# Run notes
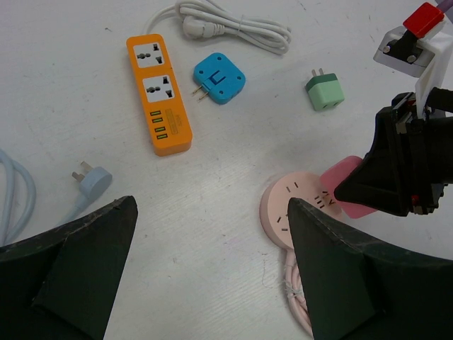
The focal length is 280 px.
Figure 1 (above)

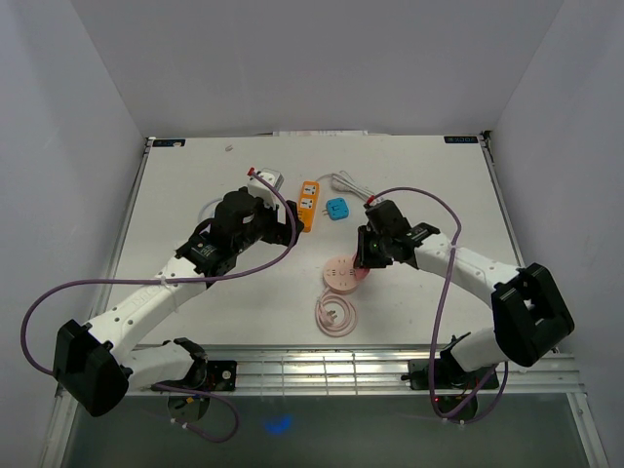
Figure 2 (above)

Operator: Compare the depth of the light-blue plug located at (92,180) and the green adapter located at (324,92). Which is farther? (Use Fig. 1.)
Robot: the green adapter
